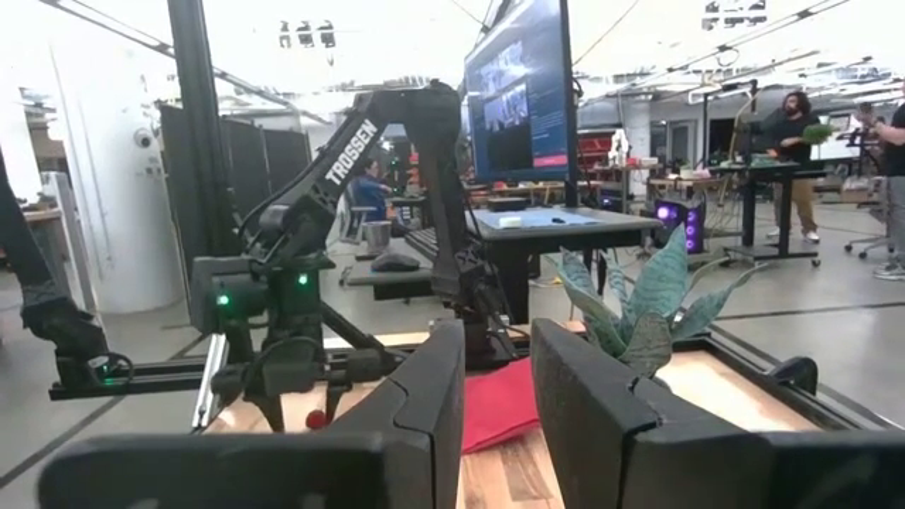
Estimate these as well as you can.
<question>How far laterally do the gripper fingers have to travel to be aligned with the potted plant at (637, 337), in inches? Round it. Just the number. Count left as positive.</question>
<answer>-6</answer>
<question>i need the depth for the potted plant at (637, 337)
Answer in inches. Round it. Just the number.</question>
<answer>17</answer>
<question>In the tool frame, where vertically is the potted plant at (637, 337) compared with the gripper's line of pointing, in inches? Round it. Just the number. Positive means up.</question>
<answer>-6</answer>
